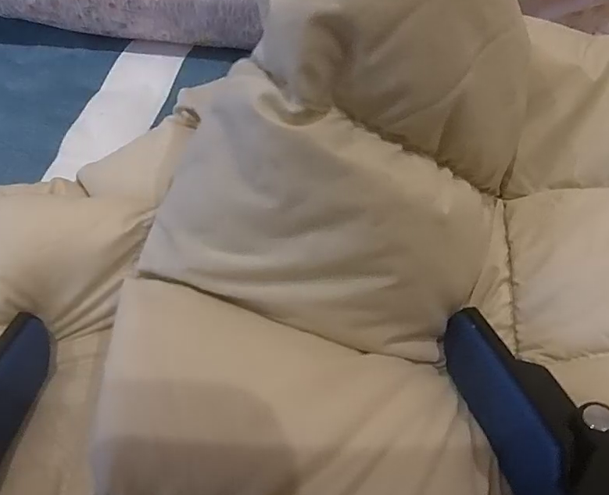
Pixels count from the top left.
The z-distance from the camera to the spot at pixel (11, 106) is 15.8 centimetres.
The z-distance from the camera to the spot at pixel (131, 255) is 10.6 centimetres.
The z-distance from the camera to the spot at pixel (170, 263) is 9.9 centimetres.
